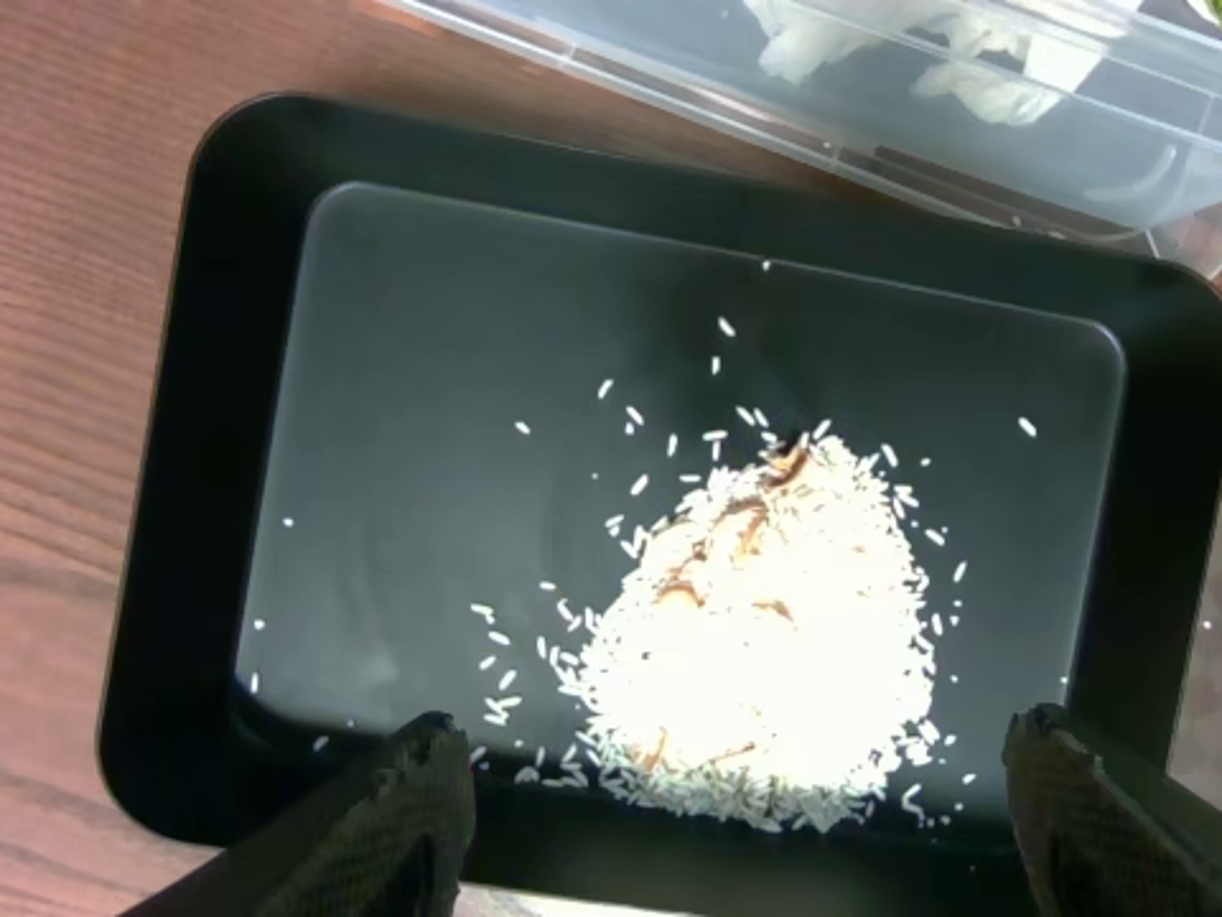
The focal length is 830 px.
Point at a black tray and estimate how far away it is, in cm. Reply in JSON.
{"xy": [439, 271], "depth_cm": 24.0}
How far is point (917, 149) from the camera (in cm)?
23.8
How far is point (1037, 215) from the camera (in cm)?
24.8
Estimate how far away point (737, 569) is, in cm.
24.5
